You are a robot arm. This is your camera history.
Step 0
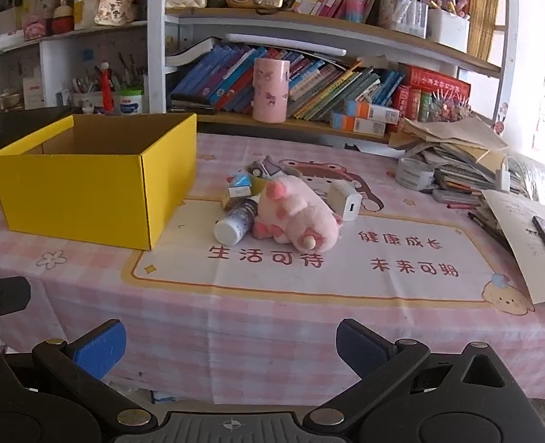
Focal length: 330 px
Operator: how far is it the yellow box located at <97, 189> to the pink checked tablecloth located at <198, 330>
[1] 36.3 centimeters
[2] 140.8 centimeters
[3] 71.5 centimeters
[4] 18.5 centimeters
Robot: 4
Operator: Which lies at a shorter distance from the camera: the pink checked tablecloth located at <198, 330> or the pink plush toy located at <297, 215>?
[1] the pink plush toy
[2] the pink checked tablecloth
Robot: 2
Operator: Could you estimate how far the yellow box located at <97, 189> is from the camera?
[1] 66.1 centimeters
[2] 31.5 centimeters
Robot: 2
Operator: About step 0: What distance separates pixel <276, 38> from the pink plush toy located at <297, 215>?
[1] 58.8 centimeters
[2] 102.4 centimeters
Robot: 1
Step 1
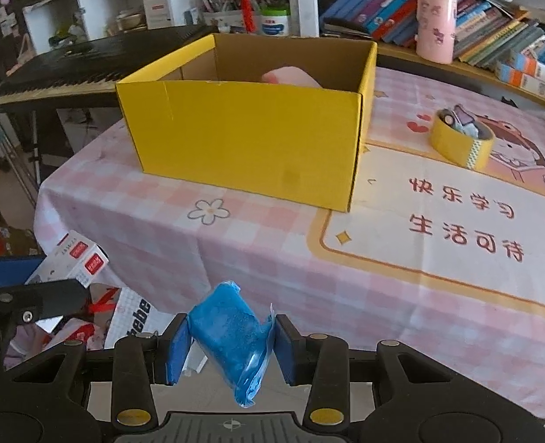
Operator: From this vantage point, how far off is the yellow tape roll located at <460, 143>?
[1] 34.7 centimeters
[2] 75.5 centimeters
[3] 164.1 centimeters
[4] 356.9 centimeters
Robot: 1
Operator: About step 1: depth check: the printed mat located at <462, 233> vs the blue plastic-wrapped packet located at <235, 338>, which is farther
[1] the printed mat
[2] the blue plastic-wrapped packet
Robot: 1
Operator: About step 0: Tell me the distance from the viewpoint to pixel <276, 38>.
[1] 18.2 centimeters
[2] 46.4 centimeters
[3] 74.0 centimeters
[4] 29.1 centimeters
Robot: 3
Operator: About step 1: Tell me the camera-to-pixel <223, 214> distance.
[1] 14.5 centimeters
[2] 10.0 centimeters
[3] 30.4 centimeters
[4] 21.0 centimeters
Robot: 3
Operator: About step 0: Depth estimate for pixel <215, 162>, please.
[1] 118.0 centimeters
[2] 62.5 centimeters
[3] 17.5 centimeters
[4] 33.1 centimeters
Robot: 2
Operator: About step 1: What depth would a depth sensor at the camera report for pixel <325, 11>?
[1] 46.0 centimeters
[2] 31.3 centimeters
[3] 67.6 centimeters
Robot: 3
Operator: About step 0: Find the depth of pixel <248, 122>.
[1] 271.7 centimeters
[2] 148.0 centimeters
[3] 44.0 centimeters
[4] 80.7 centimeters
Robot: 4
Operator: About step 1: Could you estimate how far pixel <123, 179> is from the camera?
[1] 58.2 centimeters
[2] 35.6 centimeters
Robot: 2
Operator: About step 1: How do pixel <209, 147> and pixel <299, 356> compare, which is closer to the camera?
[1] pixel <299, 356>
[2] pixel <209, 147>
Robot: 1
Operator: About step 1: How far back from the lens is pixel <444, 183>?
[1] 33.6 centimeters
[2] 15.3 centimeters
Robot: 1
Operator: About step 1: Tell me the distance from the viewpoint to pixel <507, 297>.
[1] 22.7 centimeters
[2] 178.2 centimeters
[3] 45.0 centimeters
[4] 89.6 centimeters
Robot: 1
